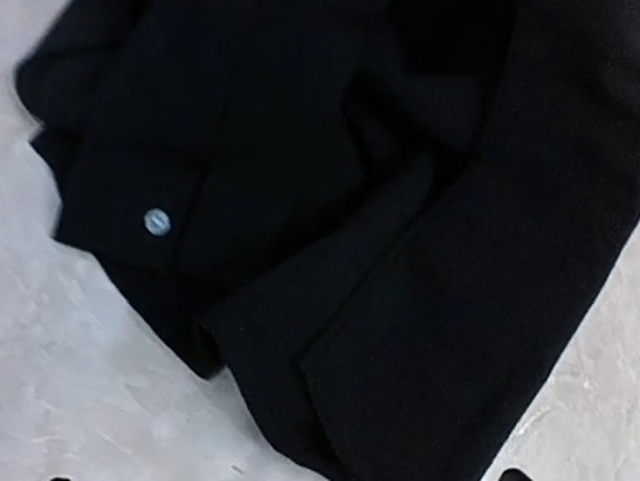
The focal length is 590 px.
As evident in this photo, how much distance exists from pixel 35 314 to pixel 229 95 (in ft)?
0.484

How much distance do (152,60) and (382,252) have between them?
156 millimetres

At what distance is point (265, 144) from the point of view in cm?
29.9

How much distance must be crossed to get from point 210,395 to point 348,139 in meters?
0.158

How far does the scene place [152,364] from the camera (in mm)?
262

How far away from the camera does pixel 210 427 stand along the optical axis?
0.257 metres

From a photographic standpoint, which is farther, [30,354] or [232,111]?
[232,111]

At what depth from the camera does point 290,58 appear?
294 millimetres

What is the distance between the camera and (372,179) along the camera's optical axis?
323mm

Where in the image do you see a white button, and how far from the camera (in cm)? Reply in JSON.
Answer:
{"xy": [156, 219], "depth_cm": 28.0}

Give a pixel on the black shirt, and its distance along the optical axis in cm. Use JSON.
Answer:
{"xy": [376, 152], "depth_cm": 32.7}

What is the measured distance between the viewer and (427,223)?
0.297 m

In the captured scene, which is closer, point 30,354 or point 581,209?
point 30,354

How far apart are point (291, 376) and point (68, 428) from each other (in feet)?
0.344

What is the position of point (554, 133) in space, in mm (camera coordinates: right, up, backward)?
(119, 53, -276)

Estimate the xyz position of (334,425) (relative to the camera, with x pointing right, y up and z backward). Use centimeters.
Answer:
(0.7, -8.3, -25.5)

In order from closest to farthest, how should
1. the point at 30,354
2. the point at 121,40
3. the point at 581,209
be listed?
1. the point at 30,354
2. the point at 581,209
3. the point at 121,40

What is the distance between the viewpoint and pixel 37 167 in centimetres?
28.7

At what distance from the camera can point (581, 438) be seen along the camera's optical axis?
0.303 metres
